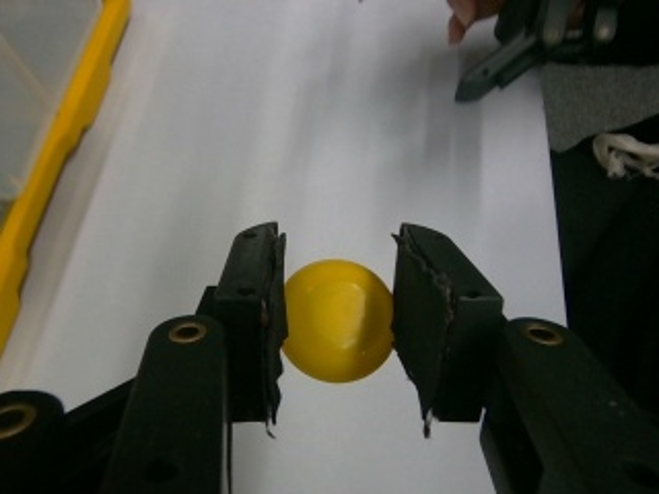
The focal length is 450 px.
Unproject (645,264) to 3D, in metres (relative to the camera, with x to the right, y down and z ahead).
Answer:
(0.219, 0.012, 0.327)

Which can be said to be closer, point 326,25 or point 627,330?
point 627,330

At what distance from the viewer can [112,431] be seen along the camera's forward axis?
0.208 feet

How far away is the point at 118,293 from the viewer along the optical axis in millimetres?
270

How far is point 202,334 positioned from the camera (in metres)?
0.068

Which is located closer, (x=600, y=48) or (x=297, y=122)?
(x=600, y=48)

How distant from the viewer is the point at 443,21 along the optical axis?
1.220ft

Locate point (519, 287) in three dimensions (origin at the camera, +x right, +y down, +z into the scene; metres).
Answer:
(0.116, 0.025, 0.283)

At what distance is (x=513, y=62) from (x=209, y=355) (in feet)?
0.708

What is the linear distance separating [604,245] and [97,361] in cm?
36.0

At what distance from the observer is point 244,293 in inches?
2.98

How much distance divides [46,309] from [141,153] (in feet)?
0.409

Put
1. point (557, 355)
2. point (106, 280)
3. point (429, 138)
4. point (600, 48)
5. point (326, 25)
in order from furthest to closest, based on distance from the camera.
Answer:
1. point (326, 25)
2. point (429, 138)
3. point (106, 280)
4. point (600, 48)
5. point (557, 355)

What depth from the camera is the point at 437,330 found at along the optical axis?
3.05 inches

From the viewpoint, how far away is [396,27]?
1.207 feet

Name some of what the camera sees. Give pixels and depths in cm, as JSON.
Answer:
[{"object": "white drawstring", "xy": [647, 159], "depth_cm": 36.1}, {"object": "small yellow ball", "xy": [336, 320], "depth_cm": 8.9}]

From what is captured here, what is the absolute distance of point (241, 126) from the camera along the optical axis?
0.325 m

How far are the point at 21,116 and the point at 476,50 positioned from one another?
33.0cm
